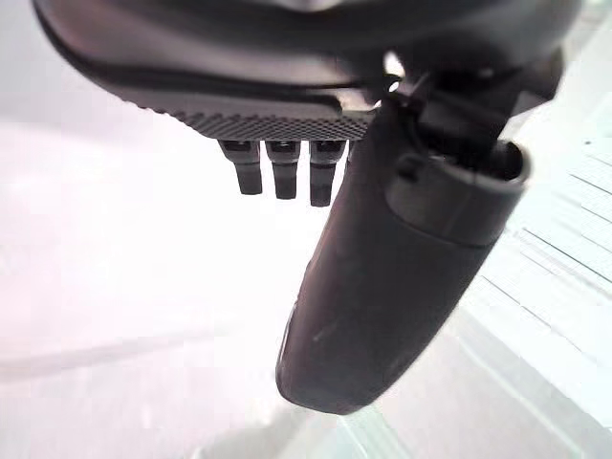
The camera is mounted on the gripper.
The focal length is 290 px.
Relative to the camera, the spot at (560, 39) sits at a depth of 0.04 m.
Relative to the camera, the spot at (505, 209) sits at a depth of 0.05 m.
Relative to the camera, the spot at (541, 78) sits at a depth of 0.04 m.
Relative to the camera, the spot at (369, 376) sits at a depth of 0.07 m.
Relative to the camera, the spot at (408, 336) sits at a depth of 0.06 m.
